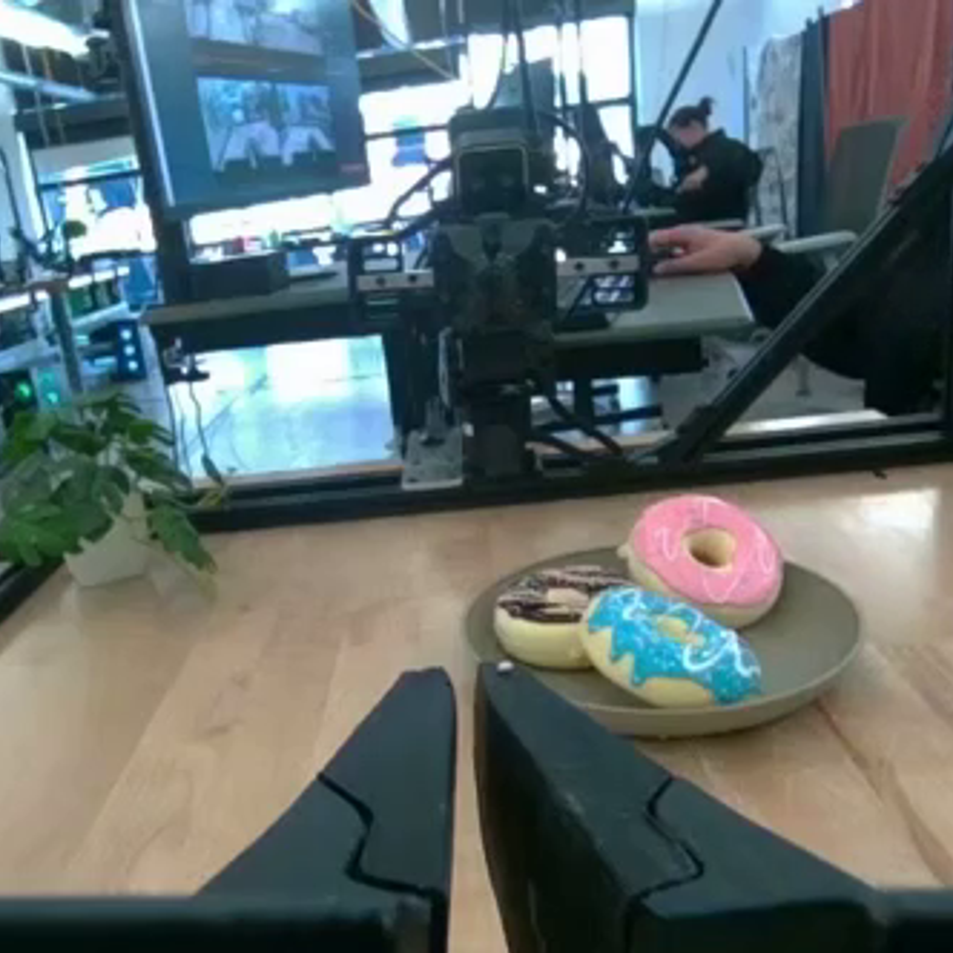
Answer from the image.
**Question:** Which side of the pink donut near (698, 549) is the inner side, facing the dark brown drizzled donut near (526, 604), in the image, left or right? Format: JSON
**Answer:** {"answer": "left"}

**Question:** Suppose a robot must pull the pink donut near (698, 549), not push it, so it ends up further off-centre in the image. Which side of the pink donut near (698, 549) should the gripper hold, left or right? Format: JSON
**Answer:** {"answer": "right"}

